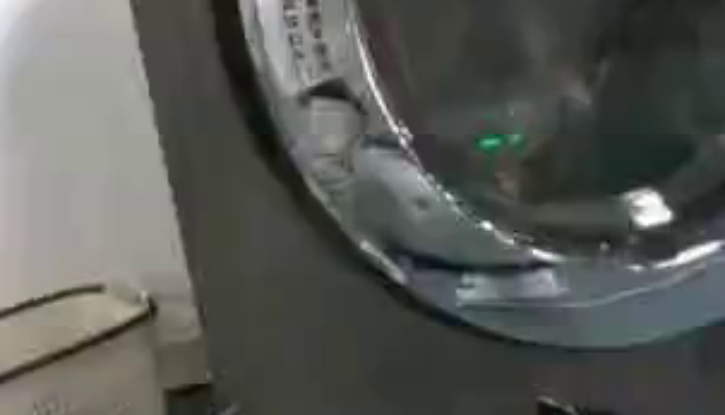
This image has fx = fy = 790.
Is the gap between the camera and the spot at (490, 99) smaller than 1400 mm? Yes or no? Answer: yes
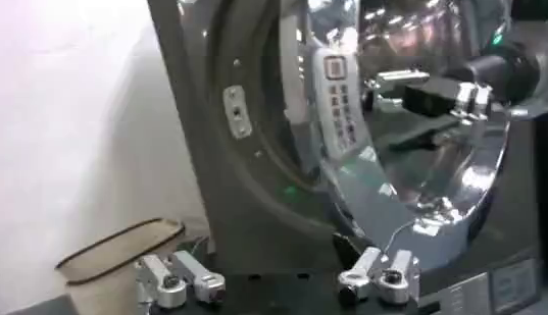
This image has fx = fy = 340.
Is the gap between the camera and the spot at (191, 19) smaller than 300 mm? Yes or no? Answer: no
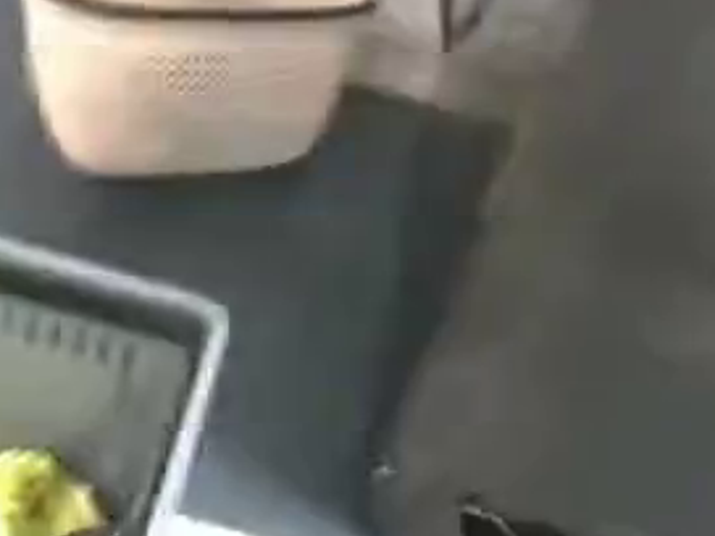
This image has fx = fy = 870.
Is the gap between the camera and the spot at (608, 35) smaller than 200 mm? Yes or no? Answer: no
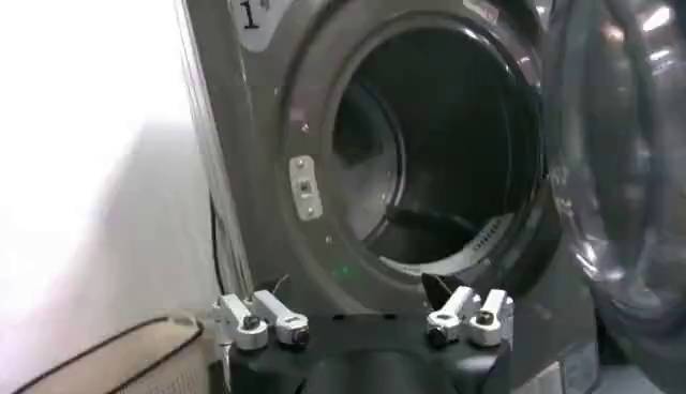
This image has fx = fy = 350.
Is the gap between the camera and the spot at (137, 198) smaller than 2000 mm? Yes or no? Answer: yes
